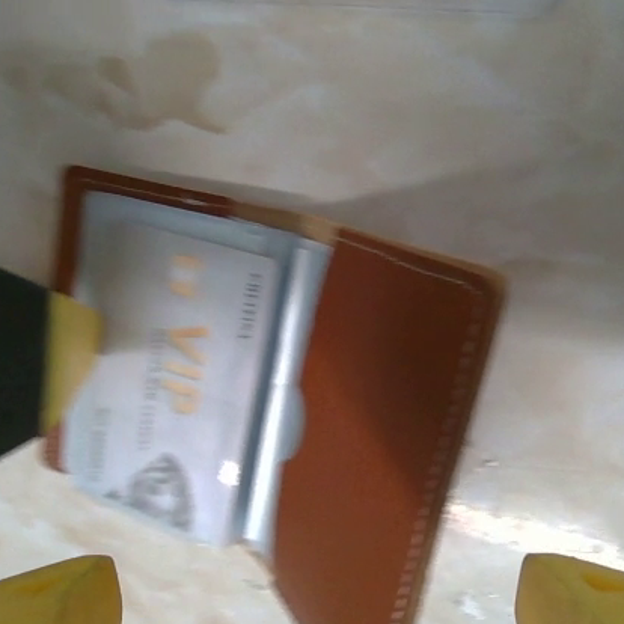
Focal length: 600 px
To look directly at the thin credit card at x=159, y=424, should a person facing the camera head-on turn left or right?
Right

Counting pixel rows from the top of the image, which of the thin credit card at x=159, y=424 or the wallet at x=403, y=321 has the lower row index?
The wallet

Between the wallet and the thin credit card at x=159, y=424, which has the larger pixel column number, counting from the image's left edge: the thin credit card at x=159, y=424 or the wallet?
The wallet

